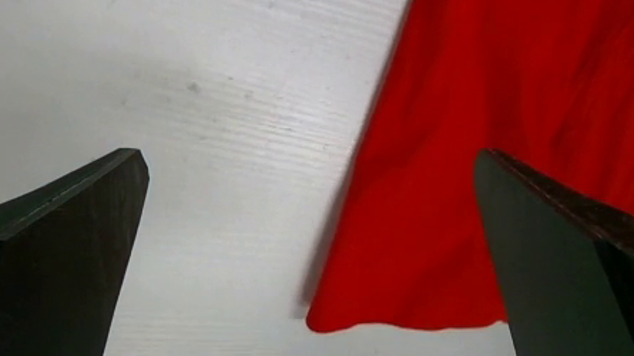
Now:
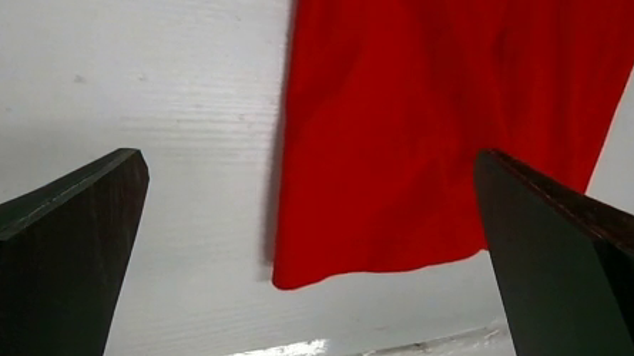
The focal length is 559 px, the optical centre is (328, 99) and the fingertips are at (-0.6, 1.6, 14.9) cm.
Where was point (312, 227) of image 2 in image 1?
[356, 274]
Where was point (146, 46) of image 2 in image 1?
[259, 66]
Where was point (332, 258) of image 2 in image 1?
[364, 308]
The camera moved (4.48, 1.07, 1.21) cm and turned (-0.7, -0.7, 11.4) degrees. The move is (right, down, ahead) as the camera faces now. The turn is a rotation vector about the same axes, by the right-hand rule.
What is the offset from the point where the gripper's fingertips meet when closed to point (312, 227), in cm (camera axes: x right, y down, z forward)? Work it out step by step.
Same point in image 1: (356, 274)
Lens distortion: small
Without the rotation = (356, 274) rotated by (0.7, 0.7, -11.4) degrees = (396, 257)
Shift in x = 396 - 312 = 84 px
Pixels from centre = 396 - 328 = 68 px
Depth = (focal length × move right - pixels from centre × move ahead) / shift = (559 × 4.48 - 68 × 1.21) / 84 = (2504.32 - 82.28) / 84 = 2422.04 / 84 = 28.8 cm
Right of the camera = (x - centre x) × depth / focal length = (312 - 328) × 28.8 / 559 = -0.8 cm
Down from the camera = (y - centre y) × depth / focal length = (227 - 99) × 28.8 / 559 = 6.6 cm
Offset = (right, down, depth) - fingertips = (-0.8, 6.6, 28.8) - (-0.6, 1.6, 14.9) = (-0.2, 5.0, 13.9) cm
Is that point where the fingertips would close? no
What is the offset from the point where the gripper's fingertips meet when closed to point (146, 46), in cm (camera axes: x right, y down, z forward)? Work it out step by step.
Same point in image 1: (259, 66)
Lens distortion: small
Without the rotation = (259, 66) rotated by (0.7, 0.7, -11.4) degrees = (260, 73)
Shift in x = 260 - 146 = 114 px
Pixels from centre = 260 - 328 = -68 px
Depth = (focal length × move right - pixels from centre × move ahead) / shift = (559 × 4.48 - (-68) × 1.21) / 114 = (2504.32 - (-82.28)) / 114 = 2586.6 / 114 = 22.7 cm
Right of the camera = (x - centre x) × depth / focal length = (146 - 328) × 22.7 / 559 = -7.4 cm
Down from the camera = (y - centre y) × depth / focal length = (46 - 99) × 22.7 / 559 = -2.2 cm
Offset = (right, down, depth) - fingertips = (-7.4, -2.2, 22.7) - (-0.6, 1.6, 14.9) = (-6.8, -3.8, 7.8) cm
Is that point where the fingertips would close? no
